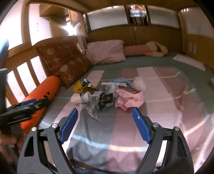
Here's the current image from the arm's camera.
Estimate the camera's range to the pink bag seen at <128, 99>. Tell me briefly. I'd estimate 30 cm.
Range to the paper cup seen at <80, 98>? Tell me briefly. Around 37 cm.
Could you check if the dark wrapper seen at <106, 99> is closer to the camera than 20 cm? Answer yes or no. No.
Which one is closer up, pixel <128, 147> or the plush toy seen at <147, 50>? Tell me briefly. Pixel <128, 147> is in front.
From the camera, how far is pixel <83, 81>? Tell me briefly. 40 cm from the camera.
